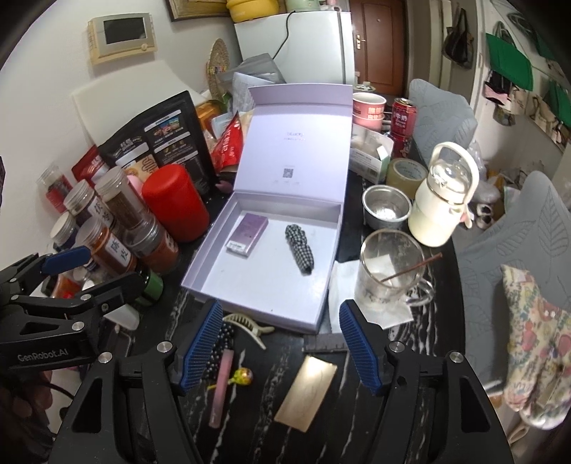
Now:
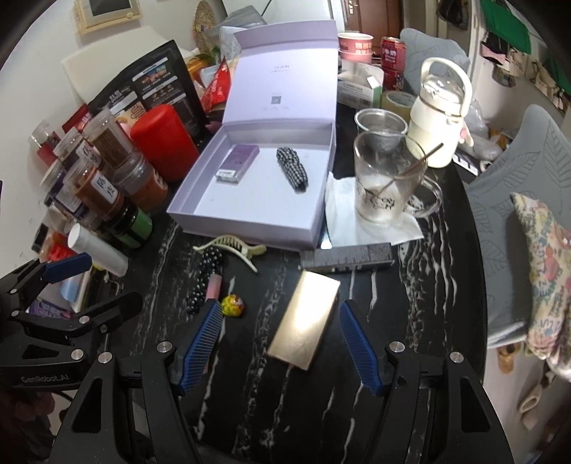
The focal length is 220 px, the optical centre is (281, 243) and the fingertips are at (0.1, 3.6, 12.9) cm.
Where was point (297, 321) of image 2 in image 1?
[299, 392]
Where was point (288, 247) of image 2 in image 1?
[293, 329]
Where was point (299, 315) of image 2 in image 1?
[302, 388]
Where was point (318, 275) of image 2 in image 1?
[319, 360]
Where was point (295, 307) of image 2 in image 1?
[298, 382]
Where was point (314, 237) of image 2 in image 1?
[317, 325]
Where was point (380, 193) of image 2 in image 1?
[379, 283]
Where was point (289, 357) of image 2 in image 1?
[291, 422]
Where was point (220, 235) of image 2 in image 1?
[232, 312]
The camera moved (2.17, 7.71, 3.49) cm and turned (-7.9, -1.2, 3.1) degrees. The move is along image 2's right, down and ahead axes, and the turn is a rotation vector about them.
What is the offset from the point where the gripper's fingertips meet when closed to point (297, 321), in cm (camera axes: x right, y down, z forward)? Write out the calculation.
Match in image 1: (299, 392)
Lens distortion: too large to triangulate
Depth ≈ 21.3 cm
Right of the camera ≈ 1.6 cm
Down from the camera ≈ 7.9 cm
From the fingertips = (right, down, depth) - fingertips = (1.6, 7.9, 21.3) - (0.1, 3.6, 12.9) = (1.5, 4.3, 8.4) cm
Between the fingers? no
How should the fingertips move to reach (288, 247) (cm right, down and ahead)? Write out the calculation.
Match in image 1: (293, 329)
Lens distortion: too large to triangulate
Depth ≈ 28.6 cm
Right of the camera = (x - centre x) * depth / focal length = (288 - 281) * 28.6 / 220 = 0.9 cm
Down from the camera = (y - centre y) * depth / focal length = (247 - 243) * 28.6 / 220 = 0.5 cm
From the fingertips = (right, down, depth) - fingertips = (0.9, 0.5, 28.6) - (0.1, 3.6, 12.9) = (0.8, -3.1, 15.7) cm
Between the fingers? no
